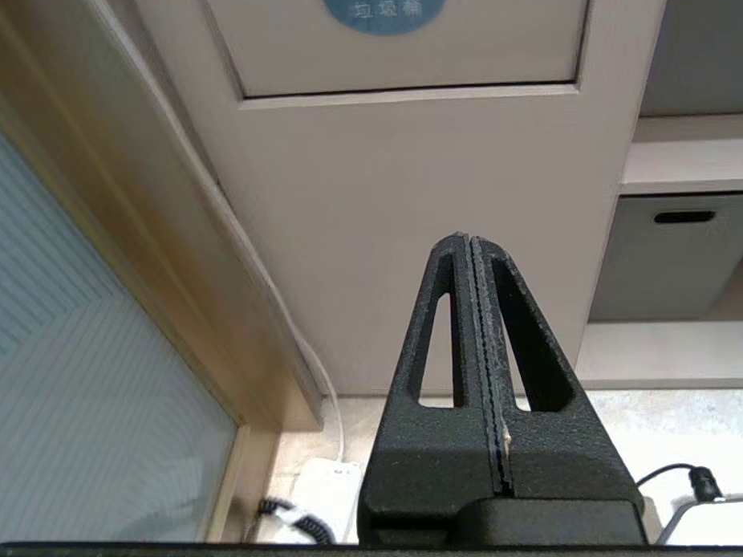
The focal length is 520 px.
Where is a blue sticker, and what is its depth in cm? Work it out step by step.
Pixel: (381, 6)
Edges: (326, 7), (442, 7)
Size in pixels = 442 - 326 = 116 px
True size ≈ 8.6 cm
Depth = focal length * true size / size in pixels = 520 * 8.6 / 116 = 38.6 cm
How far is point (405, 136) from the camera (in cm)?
46.6
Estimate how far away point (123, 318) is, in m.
0.495
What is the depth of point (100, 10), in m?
0.330
